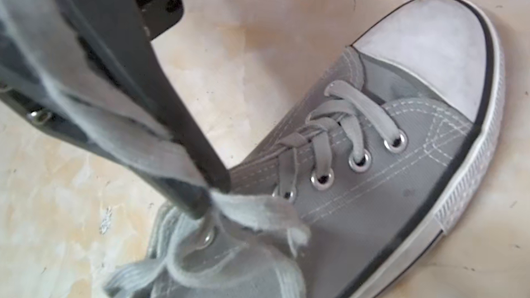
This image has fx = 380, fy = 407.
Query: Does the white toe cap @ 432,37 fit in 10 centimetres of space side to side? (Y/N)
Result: Y
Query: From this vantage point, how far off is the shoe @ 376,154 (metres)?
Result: approx. 0.151 metres
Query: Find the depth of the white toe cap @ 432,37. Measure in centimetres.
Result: approx. 17.4 centimetres
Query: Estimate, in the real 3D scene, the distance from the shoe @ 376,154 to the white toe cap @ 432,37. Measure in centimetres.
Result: approx. 6.1 centimetres
